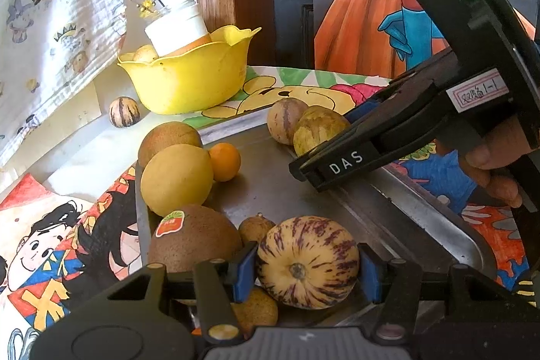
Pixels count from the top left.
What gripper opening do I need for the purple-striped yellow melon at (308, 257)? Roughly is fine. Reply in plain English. Around 5cm across.
